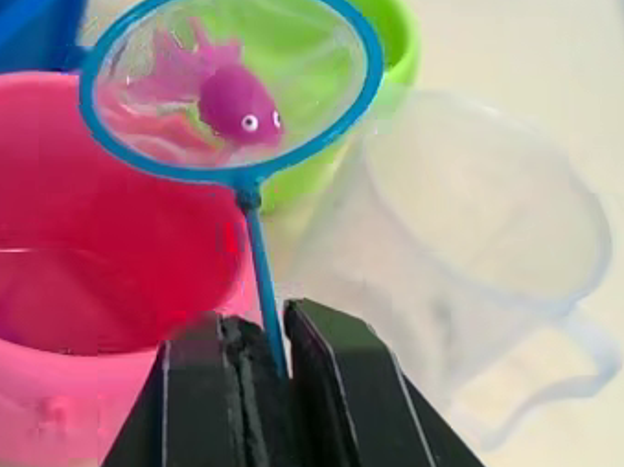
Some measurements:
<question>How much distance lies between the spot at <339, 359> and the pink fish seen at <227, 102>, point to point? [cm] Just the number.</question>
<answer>12.3</answer>
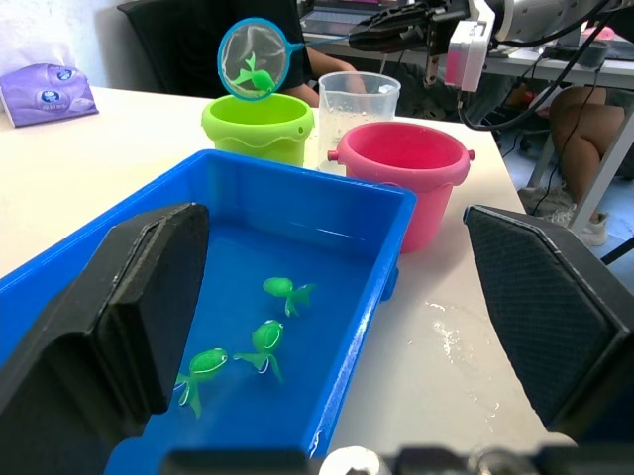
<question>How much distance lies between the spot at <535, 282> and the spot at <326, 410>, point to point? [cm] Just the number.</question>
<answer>10.5</answer>
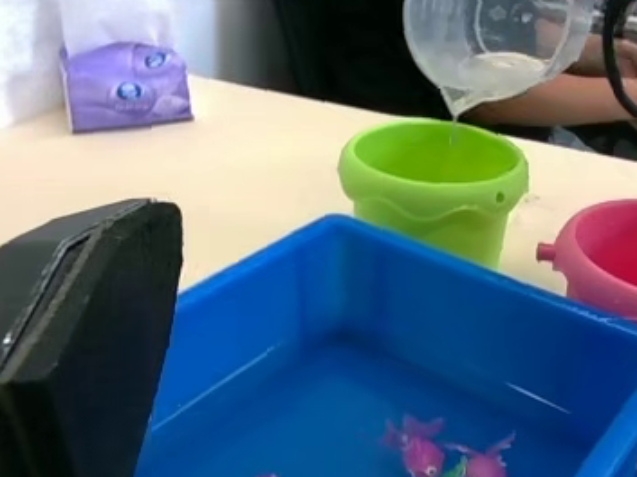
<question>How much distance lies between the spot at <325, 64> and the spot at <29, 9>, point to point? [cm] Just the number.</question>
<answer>35.6</answer>
